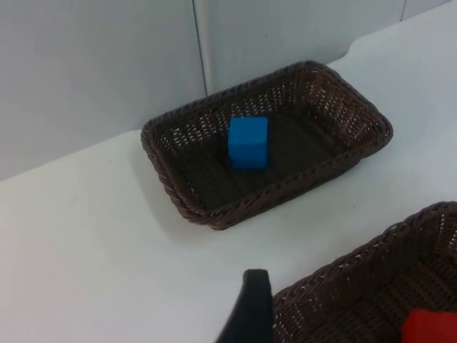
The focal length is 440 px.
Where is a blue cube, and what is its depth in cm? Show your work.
Position in the image: (248, 131)
Opposite edges: (247, 117), (247, 168)
Apparent size = 168 - 117 = 51 px
Real size ≈ 6.8 cm
Depth = focal length × real size / apparent size = 440 × 6.8 / 51 = 58.7 cm
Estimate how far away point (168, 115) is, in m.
0.592
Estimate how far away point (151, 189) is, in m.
0.606
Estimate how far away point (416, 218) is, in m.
0.474
